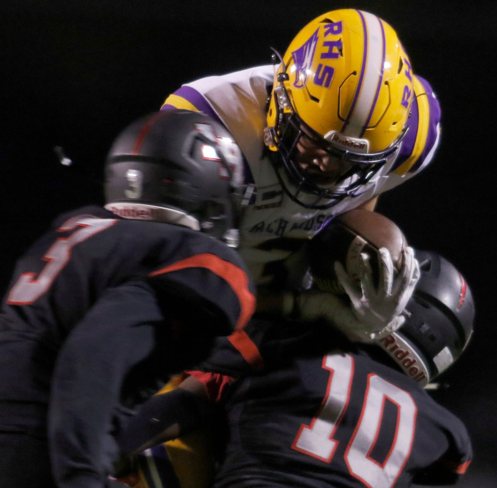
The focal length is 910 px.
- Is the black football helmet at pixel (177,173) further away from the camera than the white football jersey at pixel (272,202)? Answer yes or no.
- no
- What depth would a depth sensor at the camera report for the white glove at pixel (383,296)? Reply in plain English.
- Roughly 1.51 m.
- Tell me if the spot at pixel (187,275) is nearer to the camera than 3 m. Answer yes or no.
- yes
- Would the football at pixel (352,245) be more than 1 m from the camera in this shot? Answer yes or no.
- yes
